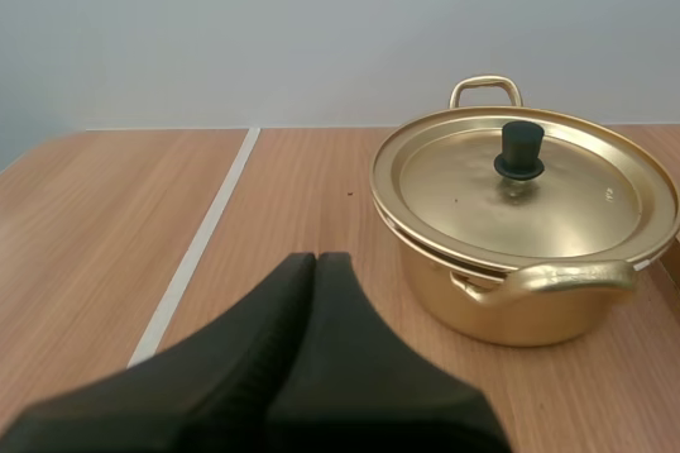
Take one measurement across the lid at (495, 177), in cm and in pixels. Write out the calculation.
Actual size ≈ 16.8 cm
Opposite edges: (398, 129), (655, 256)
Size in the image = √((655 - 398)² + (256 - 129)²) = 287 px
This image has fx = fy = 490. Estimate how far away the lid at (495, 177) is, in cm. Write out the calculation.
Depth = focal length × actual size / size in the image = 490 × 16.8 / 287 = 28.7 cm
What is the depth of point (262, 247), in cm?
34.7
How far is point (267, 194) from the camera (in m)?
0.404
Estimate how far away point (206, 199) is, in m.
0.400
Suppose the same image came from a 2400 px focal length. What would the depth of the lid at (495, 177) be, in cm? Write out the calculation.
Depth = focal length × actual size / size in the image = 2400 × 16.8 / 287 = 140.5 cm
